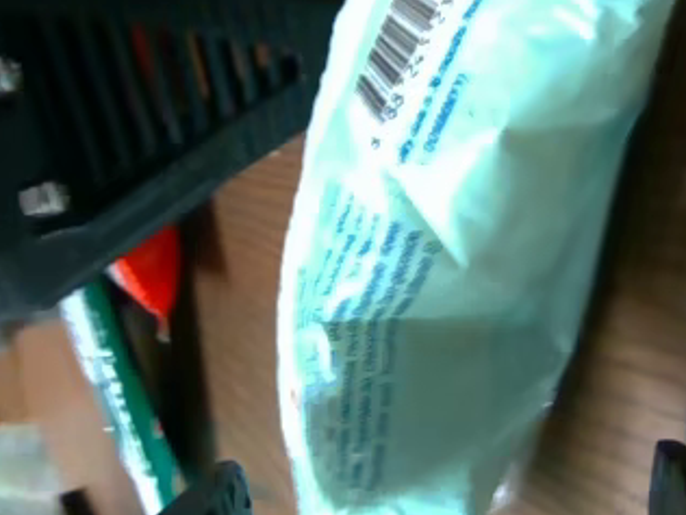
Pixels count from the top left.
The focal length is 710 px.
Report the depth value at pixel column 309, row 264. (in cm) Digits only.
9
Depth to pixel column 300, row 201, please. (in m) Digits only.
0.10
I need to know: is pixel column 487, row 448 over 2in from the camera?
Yes.
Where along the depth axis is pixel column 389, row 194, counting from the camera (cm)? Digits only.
8
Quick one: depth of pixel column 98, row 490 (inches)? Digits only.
22
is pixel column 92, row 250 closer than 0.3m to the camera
Yes.
